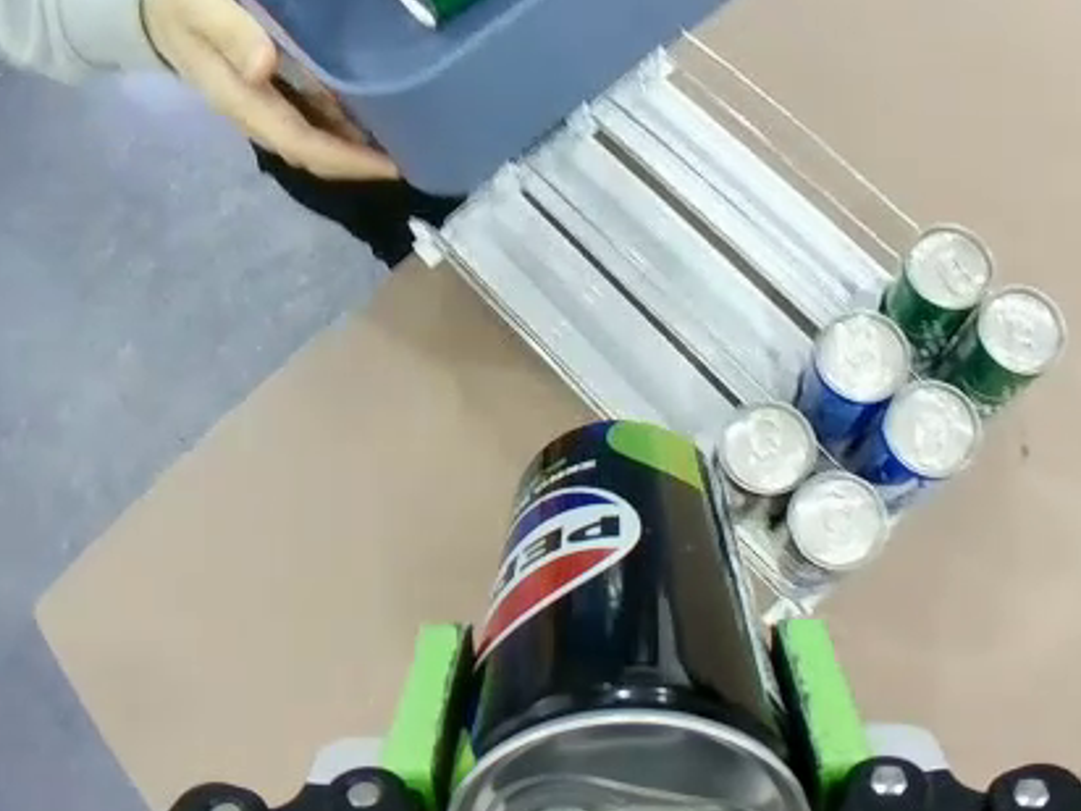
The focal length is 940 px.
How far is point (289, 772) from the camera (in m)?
0.575
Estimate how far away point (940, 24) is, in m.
0.720
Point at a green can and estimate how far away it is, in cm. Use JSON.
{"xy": [1006, 347], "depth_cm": 48.9}
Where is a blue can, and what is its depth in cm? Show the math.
Location: (861, 355)
Opposite edges: (817, 344), (882, 409)
Size in pixels = √((882 − 817)² + (409 − 344)²) = 92 px
Actual size ≈ 4.9 cm
Distance = focal length × actual size / size in pixels = 940 × 4.9 / 92 = 50.1 cm
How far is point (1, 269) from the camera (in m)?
1.725
